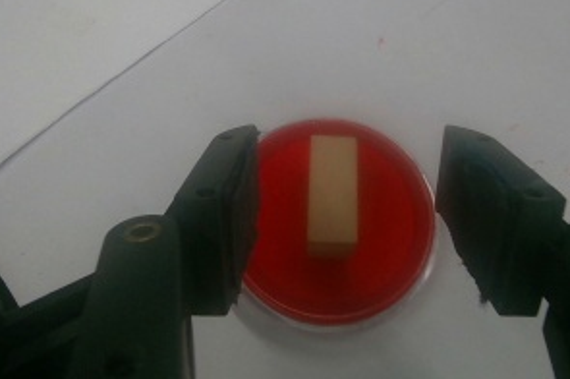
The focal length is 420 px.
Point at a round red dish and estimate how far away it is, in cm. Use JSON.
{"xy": [391, 215], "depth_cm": 15.1}
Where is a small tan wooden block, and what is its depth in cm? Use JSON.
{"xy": [333, 196], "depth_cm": 12.8}
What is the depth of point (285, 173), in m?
0.158
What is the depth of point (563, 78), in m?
0.199
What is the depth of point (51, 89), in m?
0.186
